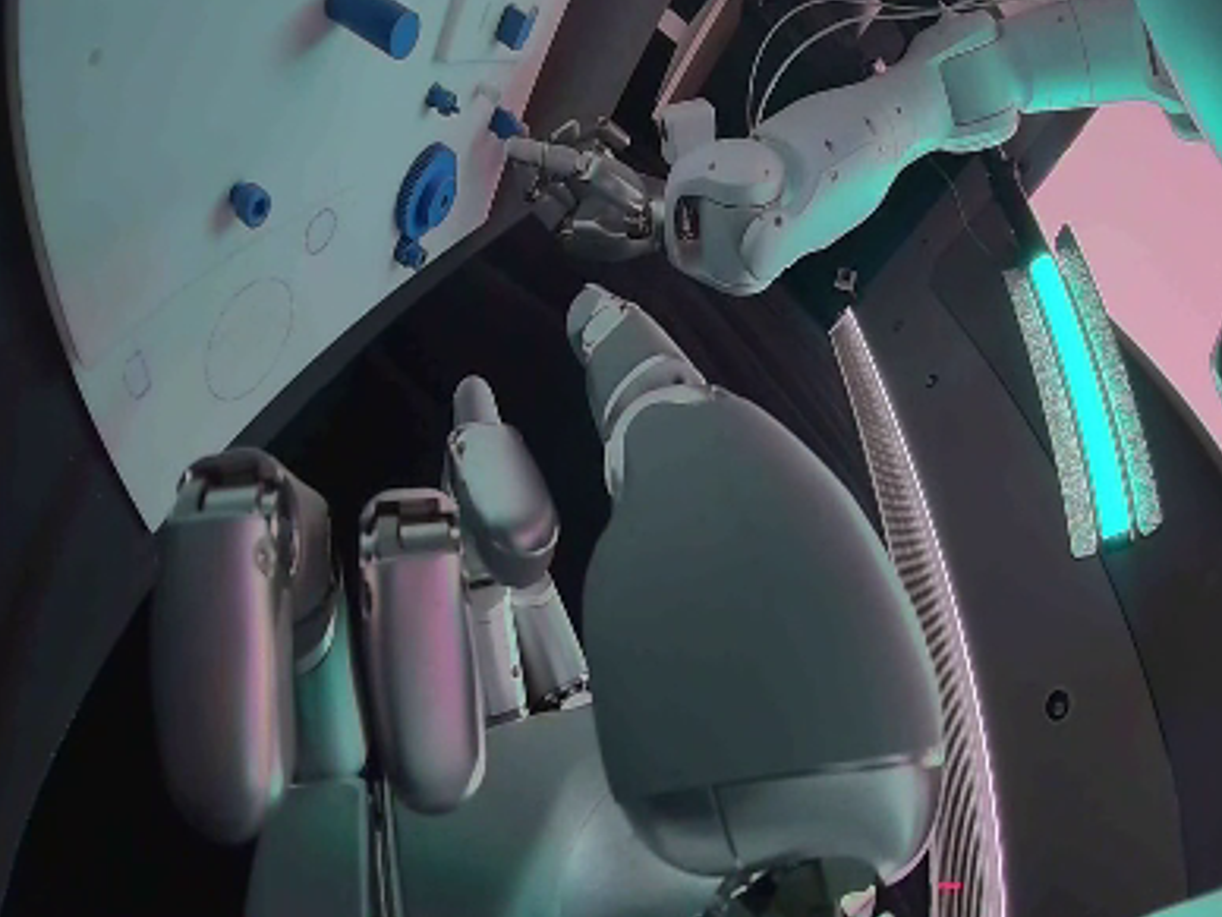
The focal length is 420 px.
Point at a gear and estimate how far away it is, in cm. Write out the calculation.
Pixel: (426, 190)
Edge pixels: (396, 257), (450, 150)
Size in pixels = √((450 - 396)² + (257 - 150)²) = 120 px
Actual size ≈ 7.4 cm
Distance = focal length · actual size / size in pixels = 420 · 7.4 / 120 = 25.9 cm
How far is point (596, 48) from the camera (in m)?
0.42
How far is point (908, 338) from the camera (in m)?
1.91
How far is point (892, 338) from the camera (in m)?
2.03
